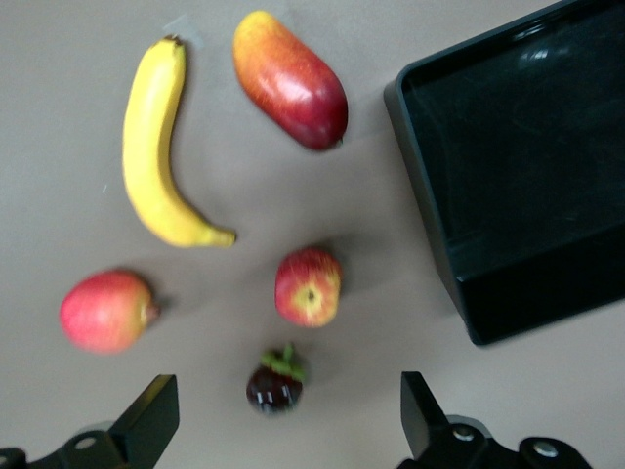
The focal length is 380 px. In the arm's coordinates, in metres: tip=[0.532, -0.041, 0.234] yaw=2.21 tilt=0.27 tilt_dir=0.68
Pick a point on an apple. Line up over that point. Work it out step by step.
Apple: at (309, 276)
Going straight down, the gripper lands at: (301, 218)
Error right in the picture ≈ 0.006 m
Error up in the picture ≈ -0.037 m
Picture right, in the arm's axes = (cos(yaw), sin(yaw)) = (cos(2.21), sin(2.21)) = (-0.597, 0.803)
Picture up, in the arm's axes = (-sin(yaw), cos(yaw)) = (-0.803, -0.597)
Move = error right × picture right + error up × picture up = 0.006 × (-0.597, 0.803) + (-0.037) × (-0.803, -0.597) = (0.026, 0.027) m
Target = tip + move = (0.532, -0.041) + (0.026, 0.027) = (0.558, -0.014) m
Distance to move = √(0.026² + 0.027²) = 0.037 m
Lined up to begin with (within 0.02 m)? 0.037 ≥ 0.02, so no
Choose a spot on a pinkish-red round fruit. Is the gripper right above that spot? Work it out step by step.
Pinkish-red round fruit: at (109, 308)
Going straight down, the gripper lands at: (301, 218)
Error right in the picture ≈ -0.178 m
Error up in the picture ≈ -0.062 m
Picture right, in the arm's axes = (cos(yaw), sin(yaw)) = (cos(2.21), sin(2.21)) = (-0.597, 0.803)
Picture up, in the arm's axes = (-sin(yaw), cos(yaw)) = (-0.803, -0.597)
Move = error right × picture right + error up × picture up = -0.178 × (-0.597, 0.803) + (-0.062) × (-0.803, -0.597) = (0.156, -0.106) m
Target = tip + move = (0.532, -0.041) + (0.156, -0.106) = (0.688, -0.147) m
Distance to move = √(0.156² + (-0.106)²) = 0.189 m
Lined up (within 0.02 m)? 0.189 ≥ 0.02, so no
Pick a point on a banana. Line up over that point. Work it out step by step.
Banana: at (161, 209)
Going straight down, the gripper lands at: (301, 218)
Error right in the picture ≈ -0.126 m
Error up in the picture ≈ 0.023 m
Picture right, in the arm's axes = (cos(yaw), sin(yaw)) = (cos(2.21), sin(2.21)) = (-0.597, 0.803)
Picture up, in the arm's axes = (-sin(yaw), cos(yaw)) = (-0.803, -0.597)
Move = error right × picture right + error up × picture up = -0.126 × (-0.597, 0.803) + 0.023 × (-0.803, -0.597) = (0.057, -0.115) m
Target = tip + move = (0.532, -0.041) + (0.057, -0.115) = (0.589, -0.156) m
Distance to move = √(0.057² + (-0.115)²) = 0.128 m
Lined up to begin with (within 0.02 m)? 0.128 ≥ 0.02, so no
